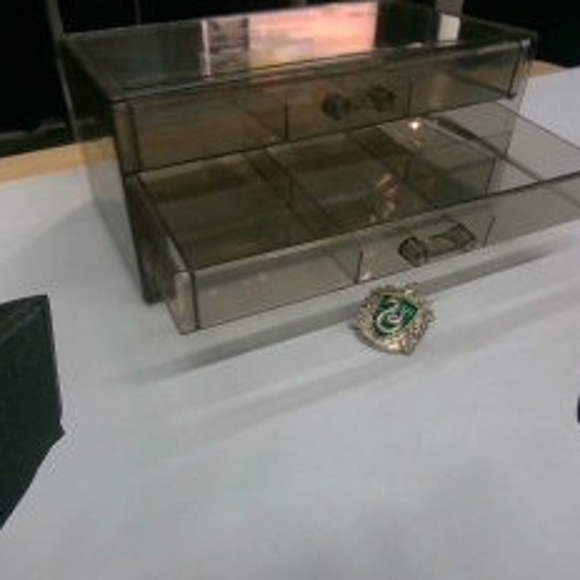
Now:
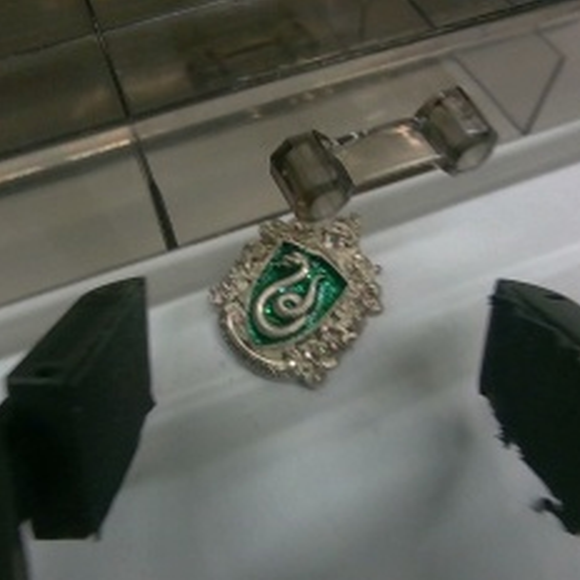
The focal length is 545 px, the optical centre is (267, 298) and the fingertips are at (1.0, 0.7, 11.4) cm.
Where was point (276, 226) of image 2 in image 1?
[379, 289]
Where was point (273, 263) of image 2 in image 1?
[381, 303]
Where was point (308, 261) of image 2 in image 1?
[398, 300]
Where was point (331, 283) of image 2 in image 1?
[410, 309]
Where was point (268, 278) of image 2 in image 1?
[380, 309]
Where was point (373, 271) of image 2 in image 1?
[428, 304]
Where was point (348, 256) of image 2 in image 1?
[416, 299]
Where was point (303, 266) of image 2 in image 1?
[396, 303]
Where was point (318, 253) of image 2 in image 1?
[402, 297]
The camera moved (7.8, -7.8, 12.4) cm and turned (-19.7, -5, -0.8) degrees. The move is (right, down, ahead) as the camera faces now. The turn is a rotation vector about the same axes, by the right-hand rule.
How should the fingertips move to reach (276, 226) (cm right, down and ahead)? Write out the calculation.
Same point in image 1: (379, 289)
Lens distortion: small
Without the rotation = (379, 289) rotated by (19.7, 5, 0.8) degrees = (441, 92)
Disparity in x = 441 - 276 = 165 px
Pixels from centre = 441 - 267 = 174 px
Depth = (focal length · move right - pixels from centre · move ahead) / disparity = (545 · 7.8 - 174 · 12.4) / 165 = (4251 - 2157.6) / 165 = 2093.4 / 165 = 12.7 cm
Right of the camera = (x - centre x) · depth / focal length = (276 - 267) · 12.7 / 545 = 0.2 cm
Down from the camera = (y - centre y) · depth / focal length = (226 - 298) · 12.7 / 545 = -1.7 cm
Offset = (right, down, depth) - fingertips = (0.2, -1.7, 12.7) - (1.0, 0.7, 11.4) = (-0.8, -2.4, 1.3) cm
If I closed now, would that point be between the fingertips? no
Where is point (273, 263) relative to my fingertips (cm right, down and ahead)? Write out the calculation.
Same point in image 1: (381, 303)
Lens distortion: small
Without the rotation = (381, 303) rotated by (19.7, 5, 0.8) degrees = (442, 108)
Disparity in x = 442 - 273 = 169 px
Pixels from centre = 442 - 267 = 175 px
Depth = (focal length · move right - pixels from centre · move ahead) / disparity = (545 · 7.8 - 175 · 12.4) / 169 = (4251 - 2170) / 169 = 2081 / 169 = 12.3 cm
Right of the camera = (x - centre x) · depth / focal length = (273 - 267) · 12.3 / 545 = 0.1 cm
Down from the camera = (y - centre y) · depth / focal length = (263 - 298) · 12.3 / 545 = -0.8 cm
Offset = (right, down, depth) - fingertips = (0.1, -0.8, 12.3) - (1.0, 0.7, 11.4) = (-0.9, -1.5, 0.9) cm
If I closed now, would that point be between the fingertips? maybe
